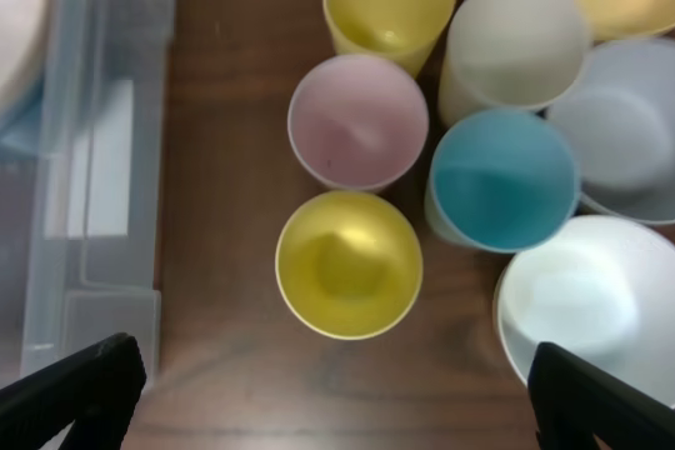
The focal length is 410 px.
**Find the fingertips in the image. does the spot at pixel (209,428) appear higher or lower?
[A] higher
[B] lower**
[B]

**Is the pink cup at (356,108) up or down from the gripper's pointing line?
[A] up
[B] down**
[A]

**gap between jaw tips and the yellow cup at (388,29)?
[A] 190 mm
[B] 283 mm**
[B]

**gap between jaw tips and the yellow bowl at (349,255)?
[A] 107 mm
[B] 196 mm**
[B]

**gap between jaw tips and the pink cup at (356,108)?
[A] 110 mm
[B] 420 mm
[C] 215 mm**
[C]

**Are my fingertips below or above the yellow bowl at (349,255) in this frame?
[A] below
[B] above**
[A]

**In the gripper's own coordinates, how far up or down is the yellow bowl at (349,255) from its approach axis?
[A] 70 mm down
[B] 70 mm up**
[A]

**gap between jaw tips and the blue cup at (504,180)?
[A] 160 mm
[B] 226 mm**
[B]

